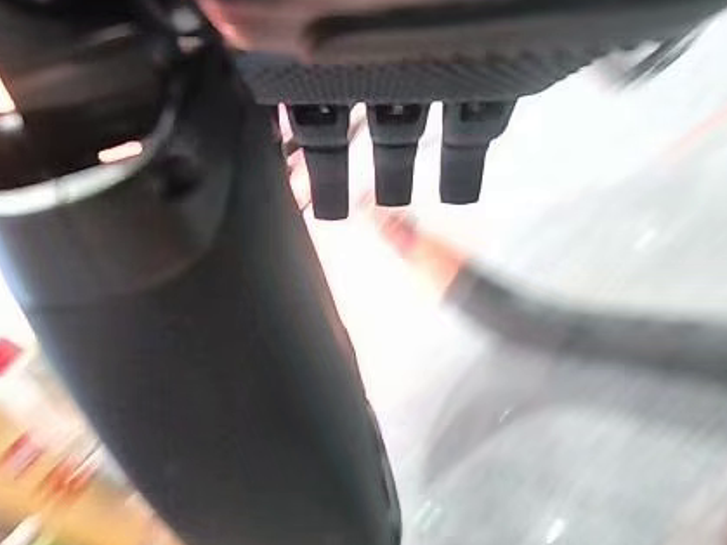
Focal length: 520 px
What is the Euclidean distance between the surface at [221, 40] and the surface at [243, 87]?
7 mm.
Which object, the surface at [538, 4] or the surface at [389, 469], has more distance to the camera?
The surface at [389, 469].
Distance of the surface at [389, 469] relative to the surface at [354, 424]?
25 mm.
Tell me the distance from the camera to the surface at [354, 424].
82 mm.
